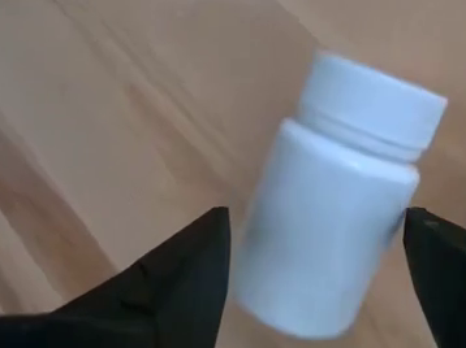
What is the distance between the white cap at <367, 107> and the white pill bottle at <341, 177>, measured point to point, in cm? 1.7 cm
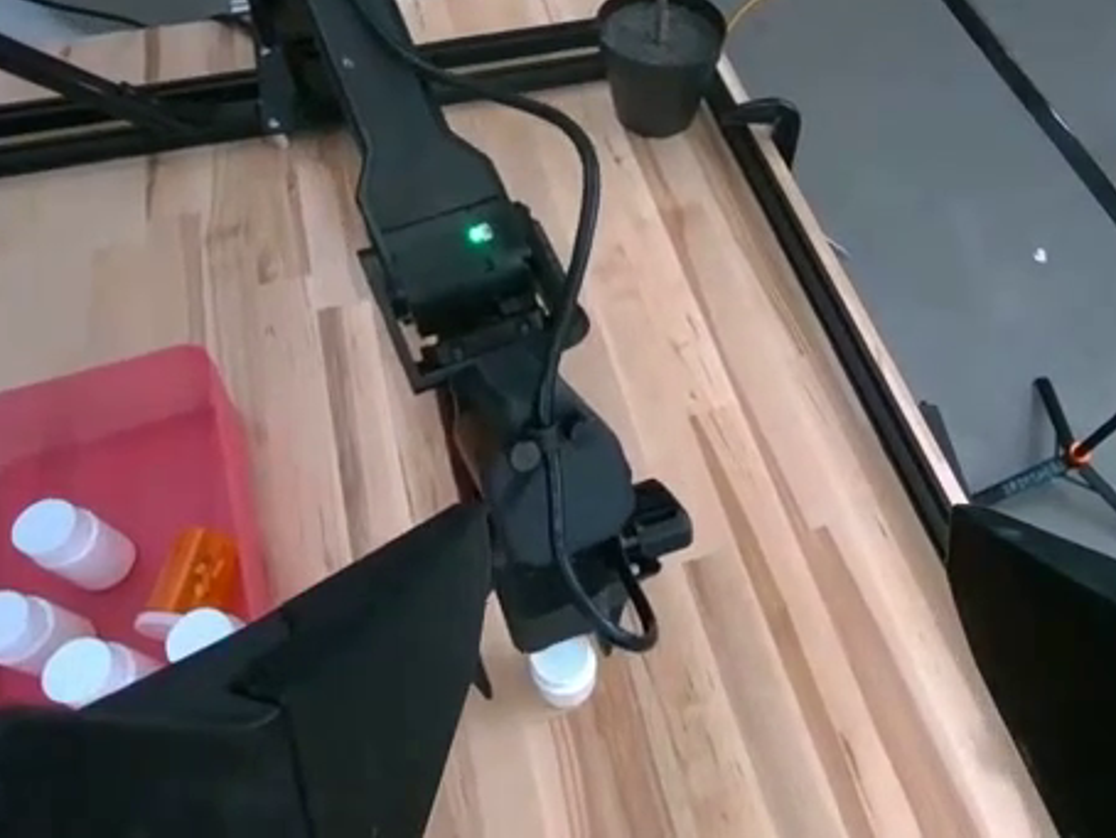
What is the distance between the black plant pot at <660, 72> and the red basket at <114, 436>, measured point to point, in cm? 53.3 cm
